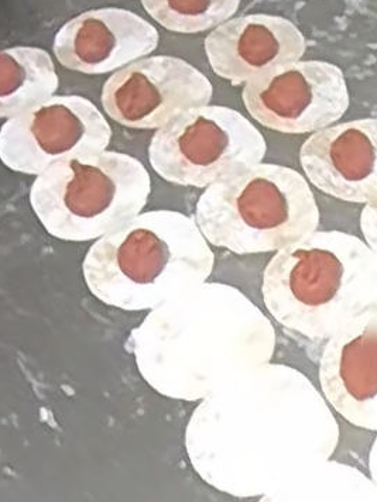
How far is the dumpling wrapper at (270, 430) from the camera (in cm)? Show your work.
Edge pixels: (193, 468), (321, 396)
Physical size ~ 8.6 cm
Size in the image = sqrt((321 - 193)**2 + (468 - 396)**2) = 147 px
Focal length ~ 980 px
Depth = focal length * physical size / size in the image = 980 * 8.6 / 147 = 57.3 cm
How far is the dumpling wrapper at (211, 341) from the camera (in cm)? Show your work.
Edge pixels: (139, 373), (258, 308)
Physical size ~ 8.6 cm
Size in the image = sqrt((258 - 139)**2 + (373 - 308)**2) = 136 px
Depth = focal length * physical size / size in the image = 980 * 8.6 / 136 = 62.0 cm
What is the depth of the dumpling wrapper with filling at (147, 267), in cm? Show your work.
Edge pixels: (90, 291), (201, 233)
Physical size ~ 8.5 cm
Size in the image = sqrt((201 - 90)**2 + (291 - 233)**2) = 125 px
Depth = focal length * physical size / size in the image = 980 * 8.5 / 125 = 66.6 cm
